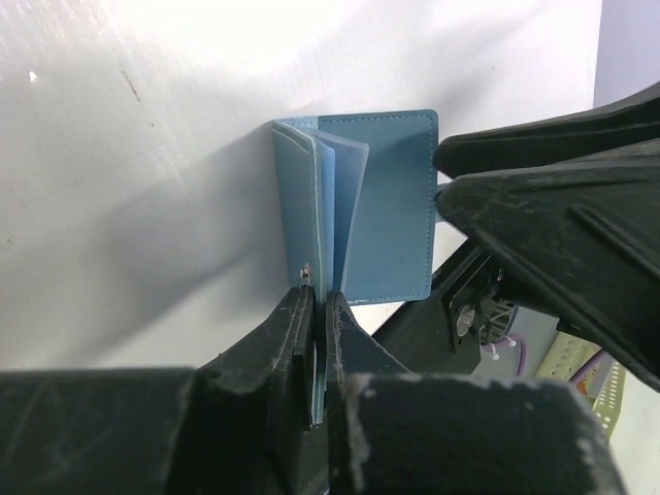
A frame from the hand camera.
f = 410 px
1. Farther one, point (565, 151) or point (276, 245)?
Point (276, 245) is more distant.
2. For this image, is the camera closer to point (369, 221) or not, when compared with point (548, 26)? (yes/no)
yes
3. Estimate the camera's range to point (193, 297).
I'd say 0.179 meters.
